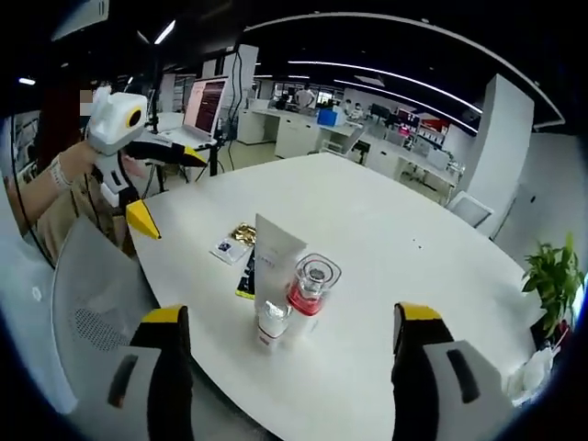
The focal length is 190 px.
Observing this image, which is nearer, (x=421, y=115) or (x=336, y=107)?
(x=336, y=107)

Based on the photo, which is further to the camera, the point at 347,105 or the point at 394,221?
the point at 347,105

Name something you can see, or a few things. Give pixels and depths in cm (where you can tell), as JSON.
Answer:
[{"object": "tall white tube", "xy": [272, 266], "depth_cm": 19.6}, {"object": "grey chair", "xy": [92, 294]}, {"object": "clear cap", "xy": [308, 289]}, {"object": "green-black sachet", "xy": [246, 273], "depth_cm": 34.6}, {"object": "small white bottle", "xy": [271, 327], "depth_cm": 17.9}]

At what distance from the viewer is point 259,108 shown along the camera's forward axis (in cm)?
326.9

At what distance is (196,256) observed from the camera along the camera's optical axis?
1.177ft

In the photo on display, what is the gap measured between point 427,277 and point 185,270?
564mm

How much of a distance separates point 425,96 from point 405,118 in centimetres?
135.7

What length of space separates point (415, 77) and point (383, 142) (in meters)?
2.463

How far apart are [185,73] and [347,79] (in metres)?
4.463

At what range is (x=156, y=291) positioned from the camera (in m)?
0.269

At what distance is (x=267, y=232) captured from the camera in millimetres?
185

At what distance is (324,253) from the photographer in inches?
16.89

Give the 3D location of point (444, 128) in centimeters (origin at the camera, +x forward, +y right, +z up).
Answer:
(376.0, 433.5, 262.5)

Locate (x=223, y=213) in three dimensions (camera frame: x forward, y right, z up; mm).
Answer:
(491, -180, 18)

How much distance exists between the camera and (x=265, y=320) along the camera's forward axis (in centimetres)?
17.8

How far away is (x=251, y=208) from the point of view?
53.4cm

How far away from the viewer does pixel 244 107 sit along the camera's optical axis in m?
3.333

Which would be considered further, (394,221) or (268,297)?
(394,221)
